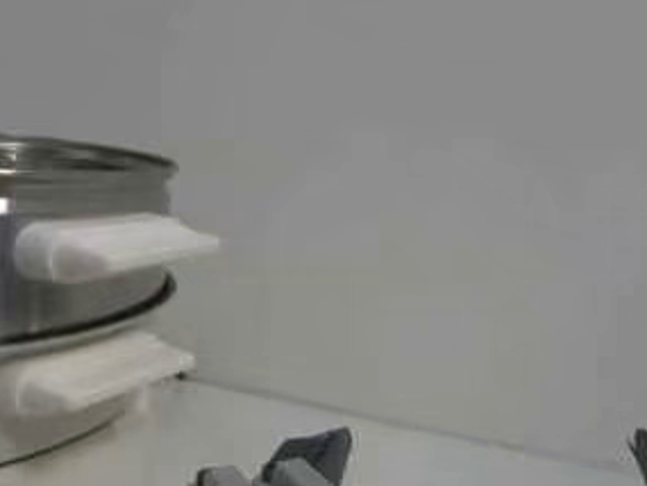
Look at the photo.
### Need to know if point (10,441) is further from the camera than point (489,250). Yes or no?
No

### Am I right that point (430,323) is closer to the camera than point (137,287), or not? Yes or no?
No

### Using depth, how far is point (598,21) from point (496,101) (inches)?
3.9 inches

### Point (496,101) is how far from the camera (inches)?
23.2 inches

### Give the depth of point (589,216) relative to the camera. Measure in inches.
22.3 inches

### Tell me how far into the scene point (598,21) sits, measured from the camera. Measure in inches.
21.6 inches

